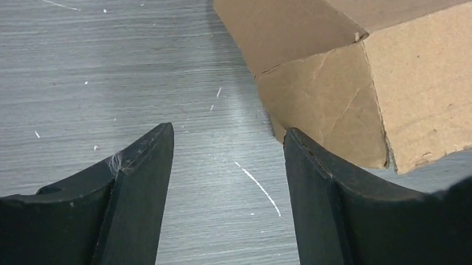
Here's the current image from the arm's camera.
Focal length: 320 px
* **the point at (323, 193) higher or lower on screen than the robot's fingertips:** lower
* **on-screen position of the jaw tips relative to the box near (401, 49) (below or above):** below
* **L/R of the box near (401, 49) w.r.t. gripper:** right
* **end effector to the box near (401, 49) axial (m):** 0.021
